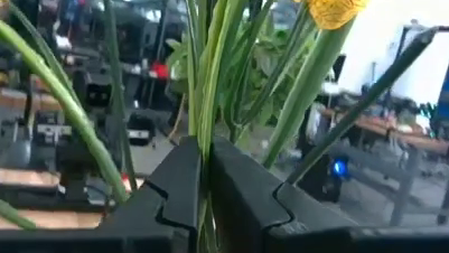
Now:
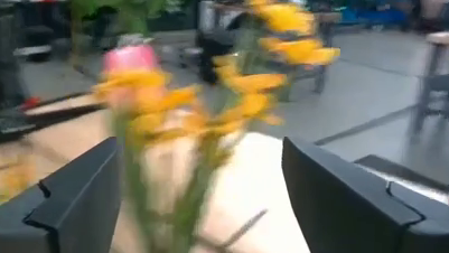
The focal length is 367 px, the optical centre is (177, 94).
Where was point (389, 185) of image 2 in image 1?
on the gripper
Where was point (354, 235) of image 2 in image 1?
on the gripper
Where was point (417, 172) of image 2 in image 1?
out of view
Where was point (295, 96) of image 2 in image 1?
hidden
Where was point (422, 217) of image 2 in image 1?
on the gripper
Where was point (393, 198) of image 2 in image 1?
on the gripper
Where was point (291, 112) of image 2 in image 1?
hidden
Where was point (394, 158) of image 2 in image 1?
out of view
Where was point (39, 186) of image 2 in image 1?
on the gripper
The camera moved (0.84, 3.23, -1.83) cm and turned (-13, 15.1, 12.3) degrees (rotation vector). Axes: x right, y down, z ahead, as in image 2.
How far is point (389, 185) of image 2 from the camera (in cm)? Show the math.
In image 1: it moves with the camera, so can't triangulate
Depth ≈ 7.5 cm
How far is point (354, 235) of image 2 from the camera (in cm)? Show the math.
In image 1: it moves with the camera, so can't triangulate
Depth ≈ 7.4 cm
